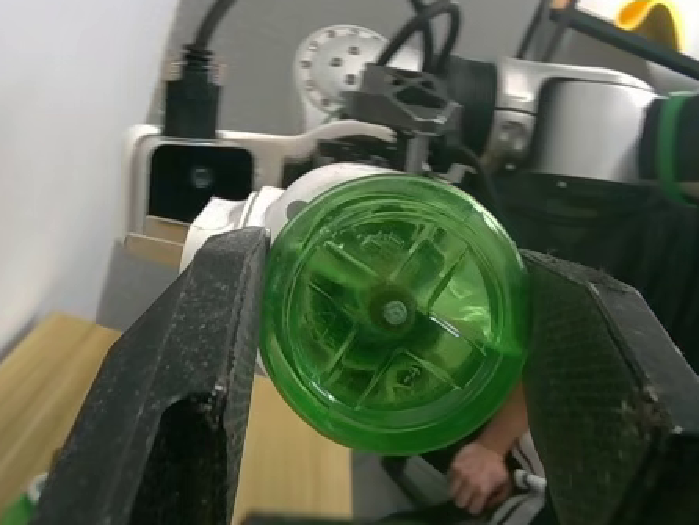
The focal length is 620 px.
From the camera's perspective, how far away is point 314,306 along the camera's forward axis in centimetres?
10.0

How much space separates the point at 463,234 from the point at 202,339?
1.87 inches

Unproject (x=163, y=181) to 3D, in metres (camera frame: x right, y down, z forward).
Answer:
(-0.067, -0.029, 0.219)

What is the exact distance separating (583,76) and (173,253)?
206 mm

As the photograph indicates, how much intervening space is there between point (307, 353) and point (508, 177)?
0.24 m

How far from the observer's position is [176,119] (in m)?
0.23

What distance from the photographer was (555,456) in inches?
3.22

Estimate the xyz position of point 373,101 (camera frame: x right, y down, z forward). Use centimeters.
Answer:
(0.7, -5.2, 19.6)

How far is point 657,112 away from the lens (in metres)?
0.30

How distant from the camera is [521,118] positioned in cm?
29.5

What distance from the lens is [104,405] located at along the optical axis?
0.202 feet

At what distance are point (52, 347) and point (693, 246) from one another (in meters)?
0.89

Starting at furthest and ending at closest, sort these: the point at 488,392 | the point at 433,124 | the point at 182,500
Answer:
the point at 433,124 > the point at 488,392 > the point at 182,500

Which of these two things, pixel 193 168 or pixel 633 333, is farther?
pixel 193 168

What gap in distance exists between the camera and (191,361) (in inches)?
2.53

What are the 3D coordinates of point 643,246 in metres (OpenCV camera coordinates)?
(0.446, -0.024, 0.940)

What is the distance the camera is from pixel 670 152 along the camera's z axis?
29.0cm

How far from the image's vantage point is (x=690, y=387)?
66mm

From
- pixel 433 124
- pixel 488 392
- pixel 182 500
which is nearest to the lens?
pixel 182 500

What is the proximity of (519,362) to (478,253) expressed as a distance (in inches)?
0.70

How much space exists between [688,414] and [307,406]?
0.177ft

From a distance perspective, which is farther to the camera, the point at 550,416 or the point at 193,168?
the point at 193,168

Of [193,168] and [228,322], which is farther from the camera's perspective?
[193,168]
